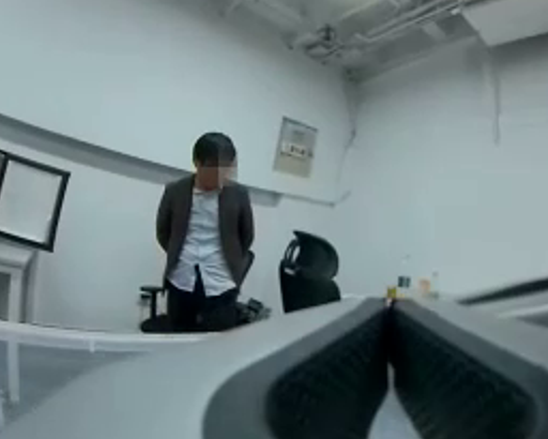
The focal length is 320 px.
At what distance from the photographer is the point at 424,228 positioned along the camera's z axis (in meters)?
2.504

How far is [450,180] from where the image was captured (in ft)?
7.650

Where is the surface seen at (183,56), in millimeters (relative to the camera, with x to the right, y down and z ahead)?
(-810, -1276, 2526)

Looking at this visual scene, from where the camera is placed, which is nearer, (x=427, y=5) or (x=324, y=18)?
(x=427, y=5)

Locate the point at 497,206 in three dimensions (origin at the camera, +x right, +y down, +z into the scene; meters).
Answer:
(1.592, -0.028, 1.986)

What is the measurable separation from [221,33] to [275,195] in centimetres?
156.9

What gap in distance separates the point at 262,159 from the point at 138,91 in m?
1.198

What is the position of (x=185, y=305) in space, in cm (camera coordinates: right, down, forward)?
(-44.7, 42.8, 171.6)

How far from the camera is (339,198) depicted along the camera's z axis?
341.5 cm

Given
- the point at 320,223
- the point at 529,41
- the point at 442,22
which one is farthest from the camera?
the point at 320,223

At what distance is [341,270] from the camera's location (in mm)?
3248

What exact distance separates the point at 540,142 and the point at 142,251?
3.125m

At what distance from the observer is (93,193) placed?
8.042ft

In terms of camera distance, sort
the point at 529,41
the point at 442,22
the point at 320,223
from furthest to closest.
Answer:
the point at 320,223 → the point at 442,22 → the point at 529,41

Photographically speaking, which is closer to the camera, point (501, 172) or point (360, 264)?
point (501, 172)

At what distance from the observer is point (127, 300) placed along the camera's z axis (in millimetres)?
2658

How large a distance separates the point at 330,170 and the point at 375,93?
3.206ft

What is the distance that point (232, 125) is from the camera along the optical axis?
9.298 feet

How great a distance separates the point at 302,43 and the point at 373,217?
187.2 cm

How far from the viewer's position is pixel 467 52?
224.0 centimetres

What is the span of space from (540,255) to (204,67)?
2.991m

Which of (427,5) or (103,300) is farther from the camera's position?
(103,300)

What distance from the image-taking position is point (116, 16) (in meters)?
2.223
